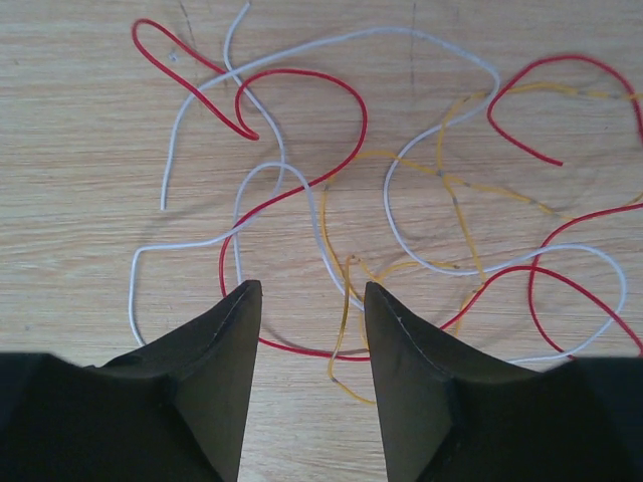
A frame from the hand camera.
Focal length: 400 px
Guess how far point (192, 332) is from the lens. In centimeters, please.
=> 9.2 cm
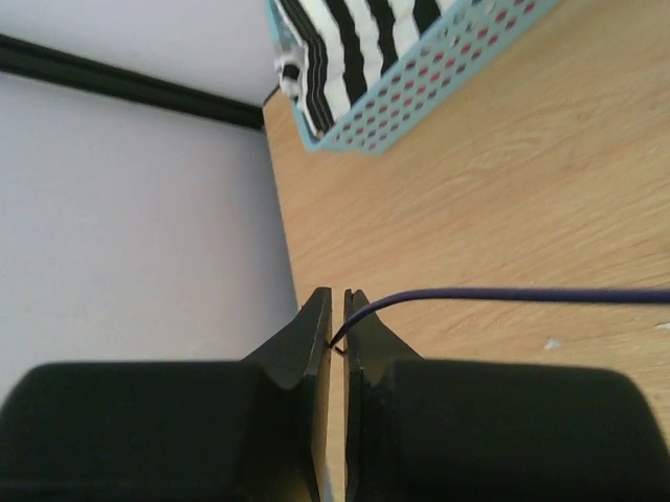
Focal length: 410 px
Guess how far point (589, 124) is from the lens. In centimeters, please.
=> 27.1 cm
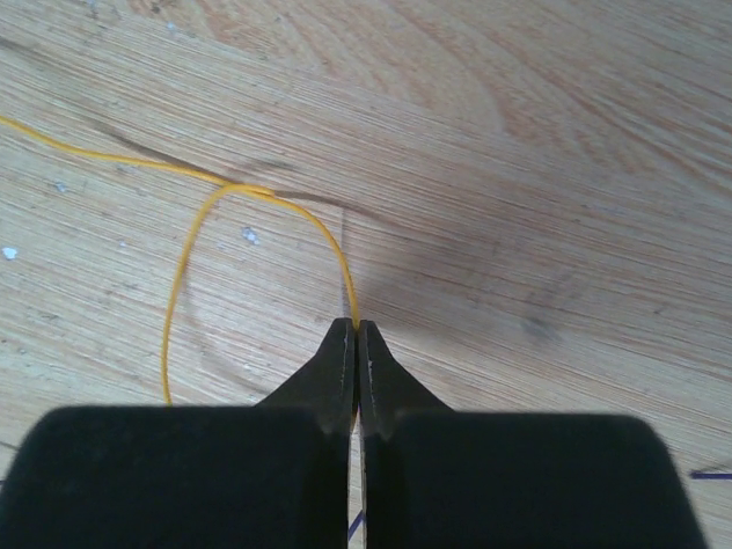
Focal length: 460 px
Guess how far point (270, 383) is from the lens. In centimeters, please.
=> 17.2 cm
